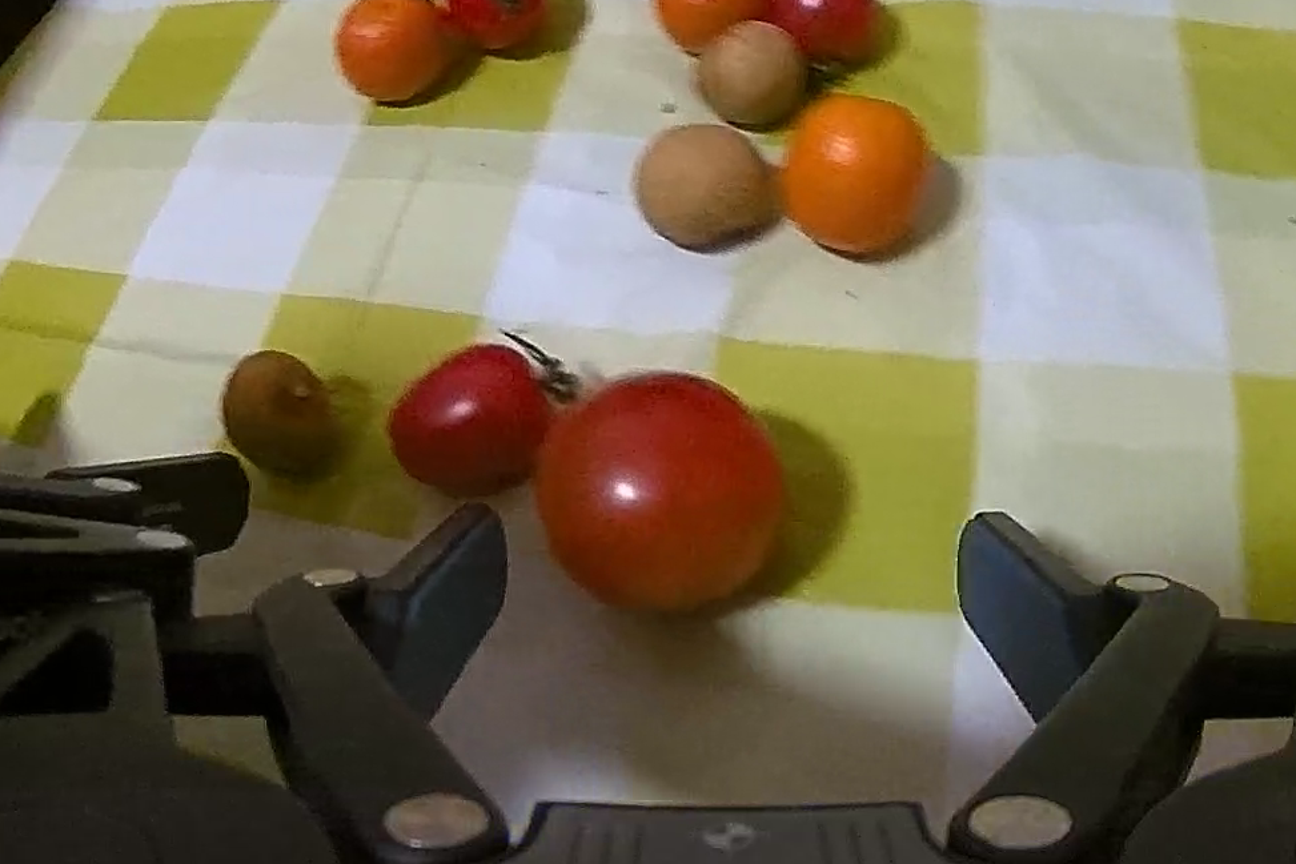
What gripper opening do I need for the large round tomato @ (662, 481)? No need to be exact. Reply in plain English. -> Just about 41 mm.
